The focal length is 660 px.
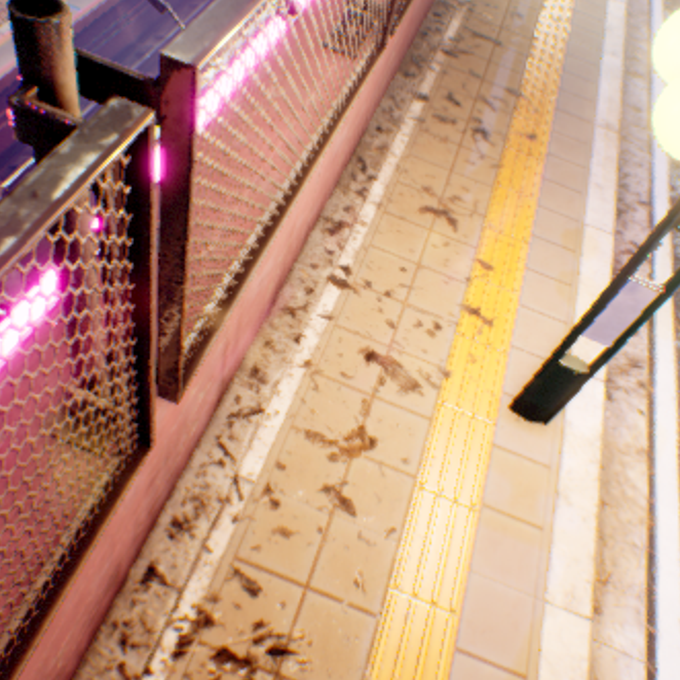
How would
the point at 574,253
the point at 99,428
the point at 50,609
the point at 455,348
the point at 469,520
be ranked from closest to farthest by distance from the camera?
1. the point at 50,609
2. the point at 99,428
3. the point at 469,520
4. the point at 455,348
5. the point at 574,253

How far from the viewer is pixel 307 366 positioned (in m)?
3.52

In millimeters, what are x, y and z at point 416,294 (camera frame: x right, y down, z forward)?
(469, -290, 3966)

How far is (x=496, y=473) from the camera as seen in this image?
339cm

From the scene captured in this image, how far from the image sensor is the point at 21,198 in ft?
2.79

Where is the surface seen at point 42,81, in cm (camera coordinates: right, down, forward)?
(-49, -43, 107)

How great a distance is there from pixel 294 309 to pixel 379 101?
6.69 ft

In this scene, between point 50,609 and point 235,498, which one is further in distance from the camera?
point 235,498

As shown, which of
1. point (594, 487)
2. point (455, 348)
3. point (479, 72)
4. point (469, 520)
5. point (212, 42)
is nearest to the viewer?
point (212, 42)

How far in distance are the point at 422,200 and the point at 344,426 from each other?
1869 mm

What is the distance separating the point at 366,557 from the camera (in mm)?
3018

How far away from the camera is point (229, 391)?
329 centimetres

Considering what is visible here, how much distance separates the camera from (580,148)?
5256mm

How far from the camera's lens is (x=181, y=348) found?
5.83 ft

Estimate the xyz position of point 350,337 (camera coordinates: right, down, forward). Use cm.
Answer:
(7, -3, 368)

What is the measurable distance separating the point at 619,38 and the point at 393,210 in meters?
4.15

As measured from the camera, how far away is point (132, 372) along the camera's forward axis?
157cm

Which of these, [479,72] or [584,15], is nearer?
[479,72]

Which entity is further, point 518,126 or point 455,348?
point 518,126

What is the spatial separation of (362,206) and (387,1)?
1431mm

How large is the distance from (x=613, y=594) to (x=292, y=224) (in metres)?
2.44

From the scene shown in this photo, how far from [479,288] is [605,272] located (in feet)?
3.33

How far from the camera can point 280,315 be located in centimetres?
363
